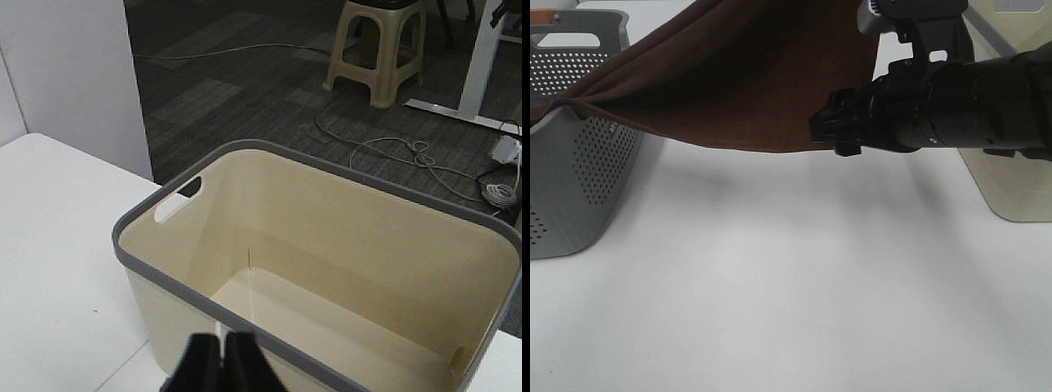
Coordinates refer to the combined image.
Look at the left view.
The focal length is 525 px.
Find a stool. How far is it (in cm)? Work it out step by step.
Location: (380, 48)
Opposite edges: (334, 38), (422, 59)
Span in pixels = sqrt((422 - 334)^2 + (59 - 38)^2) = 90 px
Actual span ≈ 47.9 cm
Distance = focal length * actual span / span in pixels = 525 * 47.9 / 90 = 279.4 cm
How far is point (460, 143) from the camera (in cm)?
237.1
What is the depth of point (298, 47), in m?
3.28
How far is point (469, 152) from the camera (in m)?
2.31
